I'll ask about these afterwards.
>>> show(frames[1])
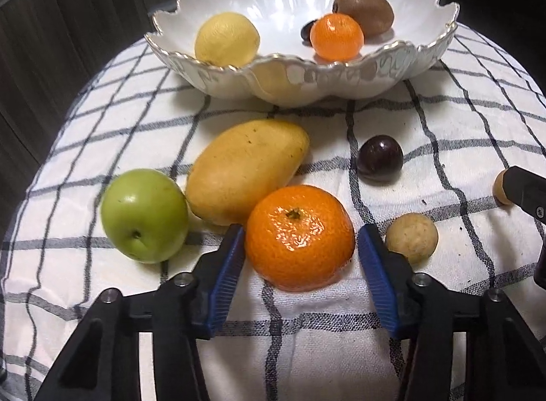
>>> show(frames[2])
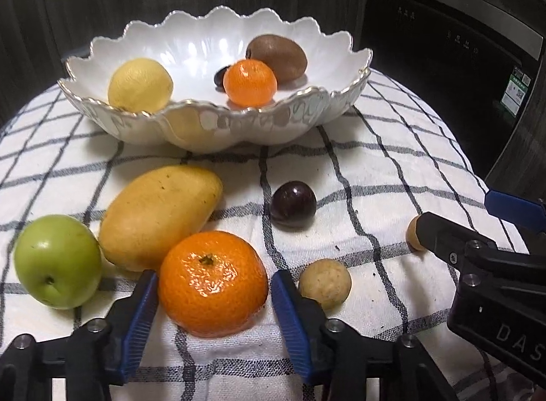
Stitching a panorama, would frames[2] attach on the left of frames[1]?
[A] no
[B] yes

A

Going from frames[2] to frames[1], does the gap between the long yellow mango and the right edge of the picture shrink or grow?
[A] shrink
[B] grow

A

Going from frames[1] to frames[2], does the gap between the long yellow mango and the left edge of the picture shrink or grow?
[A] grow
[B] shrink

B

